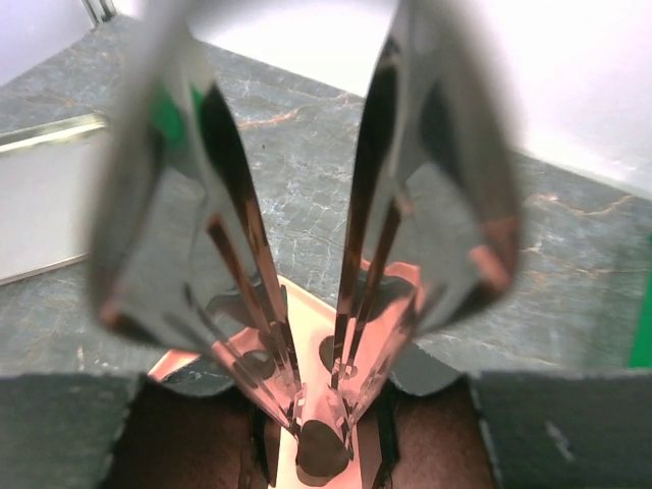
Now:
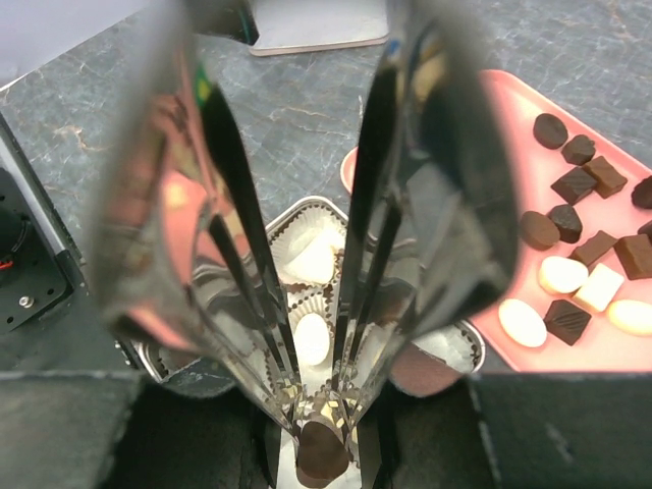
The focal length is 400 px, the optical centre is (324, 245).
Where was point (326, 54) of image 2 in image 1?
[31, 283]
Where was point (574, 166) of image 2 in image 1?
hidden
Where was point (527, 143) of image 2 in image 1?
[318, 379]
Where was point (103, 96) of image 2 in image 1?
out of view
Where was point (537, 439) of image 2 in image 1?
on the gripper
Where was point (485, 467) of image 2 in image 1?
on the gripper
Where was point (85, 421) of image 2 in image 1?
on the gripper
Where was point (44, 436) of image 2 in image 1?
on the gripper
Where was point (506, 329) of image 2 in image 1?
out of view
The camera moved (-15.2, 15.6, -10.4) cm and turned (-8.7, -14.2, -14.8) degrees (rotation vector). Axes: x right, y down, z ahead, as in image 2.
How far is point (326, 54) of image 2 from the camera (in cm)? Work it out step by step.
In image 1: (31, 283)
Lens distortion: small
Without the rotation = (31, 283) rotated by (8.7, 14.2, 14.8) degrees = (167, 166)
Disparity in x = 167 - 326 = -159 px
Pixels from centre = 167 - 324 = -157 px
Depth = (focal length · move right - pixels from centre · move ahead) / disparity = (400 · (-15.2) - (-157) · (-10.4)) / (-159) = (-6080 - 1632.8) / (-159) = -7712.8 / (-159) = 48.5 cm
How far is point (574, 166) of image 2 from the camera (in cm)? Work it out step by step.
In image 1: hidden, so can't triangulate
Depth ≈ 37.0 cm
